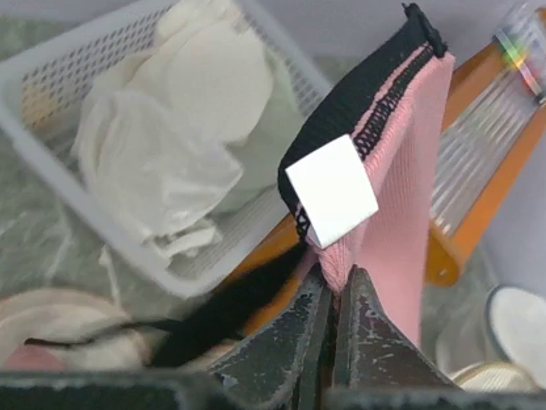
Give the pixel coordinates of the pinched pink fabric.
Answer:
(410, 188)

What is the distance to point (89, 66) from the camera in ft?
1.991

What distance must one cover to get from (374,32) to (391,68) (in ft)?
2.630

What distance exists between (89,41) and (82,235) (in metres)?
0.190

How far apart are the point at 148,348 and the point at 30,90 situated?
26.8 centimetres

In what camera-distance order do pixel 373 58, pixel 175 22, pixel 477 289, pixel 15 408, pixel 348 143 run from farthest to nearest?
1. pixel 477 289
2. pixel 175 22
3. pixel 373 58
4. pixel 348 143
5. pixel 15 408

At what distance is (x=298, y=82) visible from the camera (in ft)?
2.341

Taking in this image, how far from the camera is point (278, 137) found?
697mm

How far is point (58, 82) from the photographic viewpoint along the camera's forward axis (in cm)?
58.4

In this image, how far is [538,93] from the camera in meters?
0.614

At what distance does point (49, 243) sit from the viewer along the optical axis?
585mm

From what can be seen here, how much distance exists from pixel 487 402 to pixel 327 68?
911 millimetres

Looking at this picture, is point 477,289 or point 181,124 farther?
point 477,289

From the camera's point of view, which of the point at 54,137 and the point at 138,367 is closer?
the point at 138,367

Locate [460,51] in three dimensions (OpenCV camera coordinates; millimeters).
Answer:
(336, -276, 978)

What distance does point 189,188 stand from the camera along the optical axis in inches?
24.08

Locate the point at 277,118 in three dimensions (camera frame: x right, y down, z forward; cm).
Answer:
(0.8, -10.5, 70.1)

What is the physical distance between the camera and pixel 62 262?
58.4 centimetres
